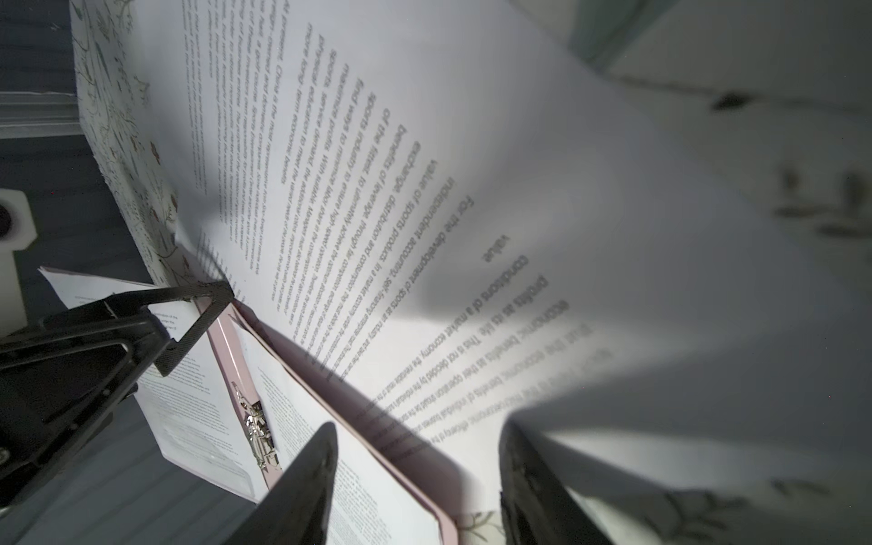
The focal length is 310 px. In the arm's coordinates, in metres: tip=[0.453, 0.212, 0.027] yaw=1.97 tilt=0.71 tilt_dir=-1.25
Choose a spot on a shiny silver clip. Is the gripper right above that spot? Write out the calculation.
Shiny silver clip: pixel (259, 434)
Going straight down, the gripper lands at: (452, 402)
Gap right in the image ≈ -0.224 m
Gap up in the image ≈ -0.188 m
Image right, in the arm's axes = (cos(yaw), sin(yaw)) = (cos(1.97), sin(1.97)) = (-0.389, 0.921)
Image up, in the arm's axes = (-sin(yaw), cos(yaw)) = (-0.921, -0.389)
Move = gap right × image right + gap up × image up = -0.224 × (-0.389, 0.921) + (-0.188) × (-0.921, -0.389) = (0.260, -0.133) m
New position = tip + move = (0.453, 0.212) + (0.260, -0.133) = (0.713, 0.079) m
Length of the move = √(0.260² + (-0.133)²) = 0.292 m
Lined up (within 0.02 m)? 0.292 ≥ 0.02, so no
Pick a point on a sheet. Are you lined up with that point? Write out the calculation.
Sheet: pixel (186, 403)
Going straight down, the gripper lands at: (452, 402)
Gap right in the image ≈ -0.341 m
Gap up in the image ≈ -0.201 m
Image right, in the arm's axes = (cos(yaw), sin(yaw)) = (cos(1.97), sin(1.97)) = (-0.389, 0.921)
Image up, in the arm's axes = (-sin(yaw), cos(yaw)) = (-0.921, -0.389)
Move = gap right × image right + gap up × image up = -0.341 × (-0.389, 0.921) + (-0.201) × (-0.921, -0.389) = (0.318, -0.236) m
New position = tip + move = (0.453, 0.212) + (0.318, -0.236) = (0.771, -0.024) m
Length of the move = √(0.318² + (-0.236)²) = 0.396 m
Lined up (within 0.02 m)? 0.396 ≥ 0.02, so no
